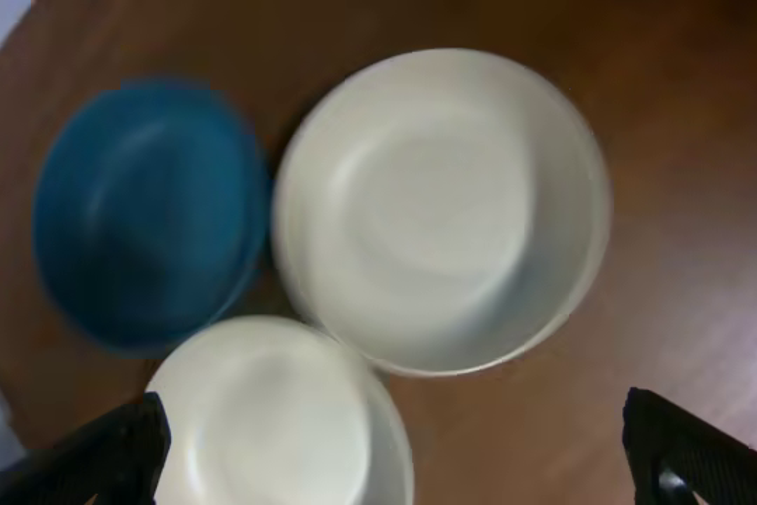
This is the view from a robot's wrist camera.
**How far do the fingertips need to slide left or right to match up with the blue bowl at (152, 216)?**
Left by 198 mm.

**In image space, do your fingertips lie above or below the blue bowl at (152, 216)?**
Below.

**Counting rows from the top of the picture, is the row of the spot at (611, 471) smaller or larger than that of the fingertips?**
Larger.

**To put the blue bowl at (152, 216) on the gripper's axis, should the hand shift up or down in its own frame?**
Down.

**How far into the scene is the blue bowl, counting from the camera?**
381 mm.

